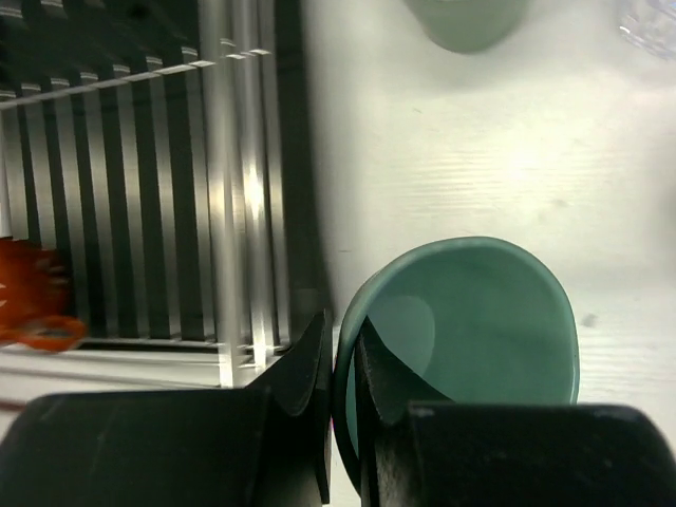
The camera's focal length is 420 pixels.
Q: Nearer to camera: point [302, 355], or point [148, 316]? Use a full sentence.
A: Of point [148, 316] and point [302, 355], the one nearer the lens is point [302, 355].
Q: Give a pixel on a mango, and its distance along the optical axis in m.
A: This photo doesn't show any mango.
